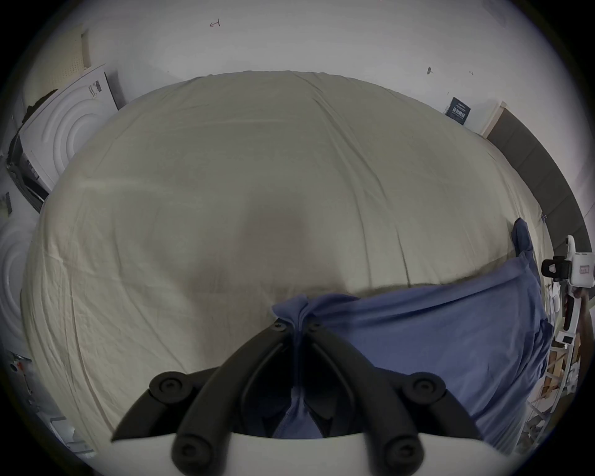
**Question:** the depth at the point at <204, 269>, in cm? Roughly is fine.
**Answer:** 12 centimetres

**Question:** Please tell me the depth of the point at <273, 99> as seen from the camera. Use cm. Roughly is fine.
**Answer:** 27 centimetres

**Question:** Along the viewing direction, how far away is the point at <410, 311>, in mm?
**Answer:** 125 millimetres

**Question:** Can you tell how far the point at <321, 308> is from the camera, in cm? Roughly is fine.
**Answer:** 12 centimetres

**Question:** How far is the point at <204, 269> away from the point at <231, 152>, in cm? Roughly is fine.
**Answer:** 13 centimetres

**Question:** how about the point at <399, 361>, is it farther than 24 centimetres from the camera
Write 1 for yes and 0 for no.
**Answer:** 0

